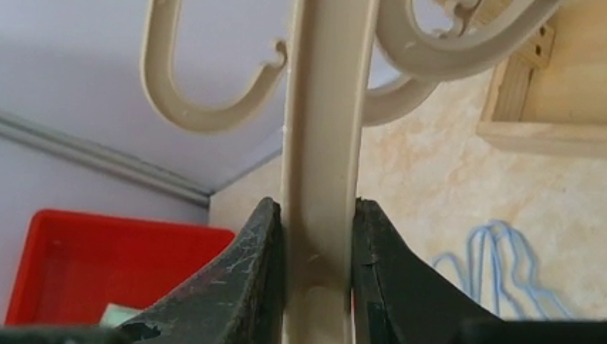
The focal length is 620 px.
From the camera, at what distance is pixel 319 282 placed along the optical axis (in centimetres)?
13.3

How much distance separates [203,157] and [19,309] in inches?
14.82

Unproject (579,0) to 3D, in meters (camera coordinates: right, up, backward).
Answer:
(0.300, 0.186, -0.637)

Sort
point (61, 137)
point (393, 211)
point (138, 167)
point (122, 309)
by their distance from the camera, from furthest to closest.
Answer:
point (138, 167) > point (61, 137) > point (122, 309) > point (393, 211)

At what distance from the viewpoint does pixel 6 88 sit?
2.977 ft

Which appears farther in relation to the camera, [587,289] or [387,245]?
[587,289]

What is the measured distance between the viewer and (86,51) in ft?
2.760

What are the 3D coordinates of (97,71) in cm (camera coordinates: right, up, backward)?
(-29.0, 14.3, -88.1)

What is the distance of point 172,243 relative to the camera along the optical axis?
94.2 cm

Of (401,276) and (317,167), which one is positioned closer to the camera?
(401,276)

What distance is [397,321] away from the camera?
76 mm

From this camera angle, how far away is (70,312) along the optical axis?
2.893ft

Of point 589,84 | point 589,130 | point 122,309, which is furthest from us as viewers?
point 122,309

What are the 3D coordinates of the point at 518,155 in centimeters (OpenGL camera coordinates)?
(23.0, 1.8, -64.4)

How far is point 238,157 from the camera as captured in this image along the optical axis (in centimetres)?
108.0

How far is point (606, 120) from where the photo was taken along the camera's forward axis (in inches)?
22.43

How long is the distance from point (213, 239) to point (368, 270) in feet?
2.885

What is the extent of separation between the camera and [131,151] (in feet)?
3.474

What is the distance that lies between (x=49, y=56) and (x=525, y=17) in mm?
769

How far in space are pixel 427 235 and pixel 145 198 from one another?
1.851ft

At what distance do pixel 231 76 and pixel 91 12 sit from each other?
20.8cm

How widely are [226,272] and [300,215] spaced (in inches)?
1.26

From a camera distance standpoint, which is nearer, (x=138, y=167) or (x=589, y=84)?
(x=589, y=84)
